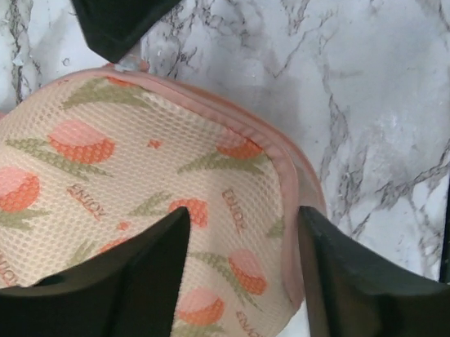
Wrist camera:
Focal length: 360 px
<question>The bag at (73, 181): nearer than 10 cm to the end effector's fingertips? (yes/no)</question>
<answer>Yes</answer>
